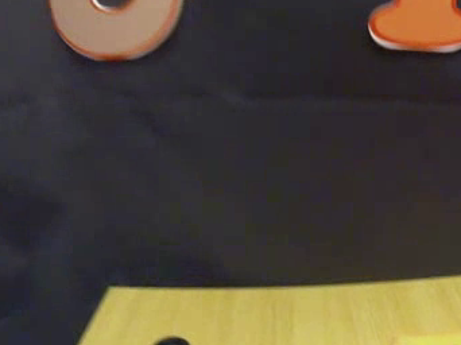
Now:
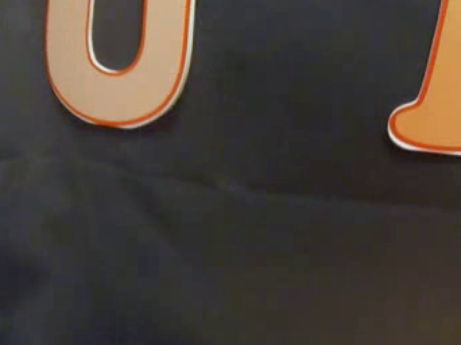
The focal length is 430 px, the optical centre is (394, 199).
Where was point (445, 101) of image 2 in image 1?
[421, 2]
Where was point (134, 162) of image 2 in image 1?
[139, 89]
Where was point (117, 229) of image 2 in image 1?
[131, 152]
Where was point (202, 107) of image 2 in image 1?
[198, 30]
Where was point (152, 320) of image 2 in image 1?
[169, 235]
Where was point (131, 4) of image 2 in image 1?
out of view
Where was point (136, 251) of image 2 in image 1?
[150, 170]
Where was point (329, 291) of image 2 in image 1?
[330, 191]
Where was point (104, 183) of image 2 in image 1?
[115, 111]
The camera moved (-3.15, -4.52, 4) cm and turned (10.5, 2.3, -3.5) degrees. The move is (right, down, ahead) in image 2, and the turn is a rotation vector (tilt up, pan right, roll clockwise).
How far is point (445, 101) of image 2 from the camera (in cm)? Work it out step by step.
Match in image 1: (421, 2)
Lens distortion: too large to triangulate
Depth by eye: about 46.0 cm
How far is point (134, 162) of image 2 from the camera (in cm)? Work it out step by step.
Match in image 1: (139, 89)
Lens distortion: too large to triangulate
Depth by eye: about 41.9 cm
